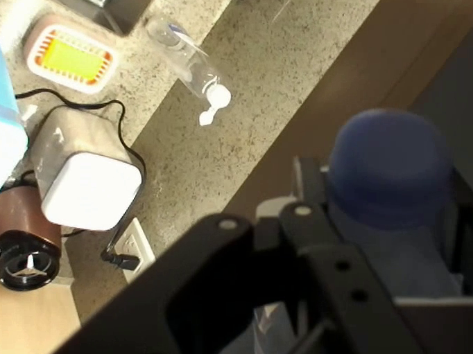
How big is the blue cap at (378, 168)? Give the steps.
Actual span ≈ 3.6 cm
Opposite edges: (329, 164), (451, 174)
Span in the image = √((451 − 329)² + (174 − 164)²) = 122 px
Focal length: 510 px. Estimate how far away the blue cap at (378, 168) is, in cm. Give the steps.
Distance from the camera = focal length × actual span / span in the image = 510 × 3.6 / 122 = 15.0 cm
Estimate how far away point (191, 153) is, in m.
0.855
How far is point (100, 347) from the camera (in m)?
0.083
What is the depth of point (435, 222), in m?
0.153
